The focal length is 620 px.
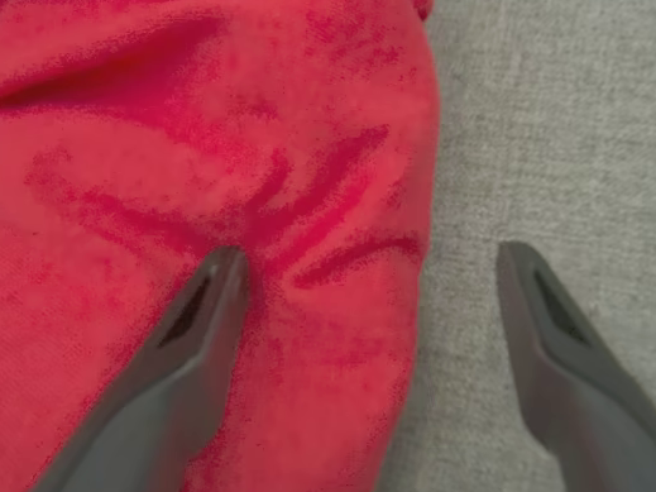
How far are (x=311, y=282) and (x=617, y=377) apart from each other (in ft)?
0.151

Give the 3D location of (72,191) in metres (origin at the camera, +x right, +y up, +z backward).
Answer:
(-0.041, 0.009, -0.101)

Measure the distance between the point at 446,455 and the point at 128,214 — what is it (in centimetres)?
6.6

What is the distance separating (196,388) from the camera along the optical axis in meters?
0.082

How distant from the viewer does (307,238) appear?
0.332ft

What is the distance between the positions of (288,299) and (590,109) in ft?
0.231

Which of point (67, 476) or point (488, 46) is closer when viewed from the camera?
point (67, 476)

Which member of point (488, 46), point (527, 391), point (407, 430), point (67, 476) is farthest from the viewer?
point (488, 46)

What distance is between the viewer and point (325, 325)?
9.9cm

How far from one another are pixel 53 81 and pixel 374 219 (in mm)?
58

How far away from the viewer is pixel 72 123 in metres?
0.101

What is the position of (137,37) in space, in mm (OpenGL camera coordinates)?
(-29, 32, -96)

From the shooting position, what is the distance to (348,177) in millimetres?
100

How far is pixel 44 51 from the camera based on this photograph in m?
0.099

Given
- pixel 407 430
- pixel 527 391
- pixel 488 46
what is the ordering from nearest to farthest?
1. pixel 527 391
2. pixel 407 430
3. pixel 488 46

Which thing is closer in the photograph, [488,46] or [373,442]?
[373,442]

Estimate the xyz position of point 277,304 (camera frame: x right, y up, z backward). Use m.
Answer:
(-0.008, -0.009, -0.102)

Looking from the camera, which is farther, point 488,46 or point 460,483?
point 488,46

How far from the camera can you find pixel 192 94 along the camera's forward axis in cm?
9.9

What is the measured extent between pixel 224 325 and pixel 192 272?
0.43 inches

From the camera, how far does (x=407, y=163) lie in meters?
0.098

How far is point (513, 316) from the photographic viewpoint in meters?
0.095
